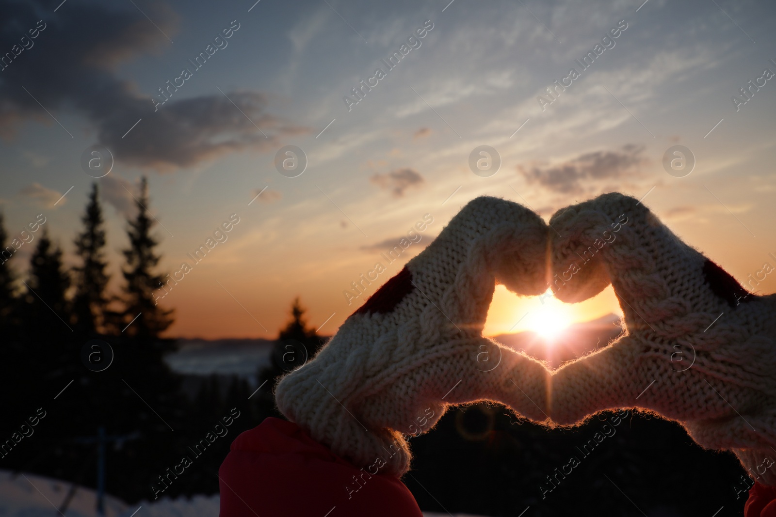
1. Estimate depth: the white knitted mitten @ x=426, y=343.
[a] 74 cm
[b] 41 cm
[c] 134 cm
[b] 41 cm
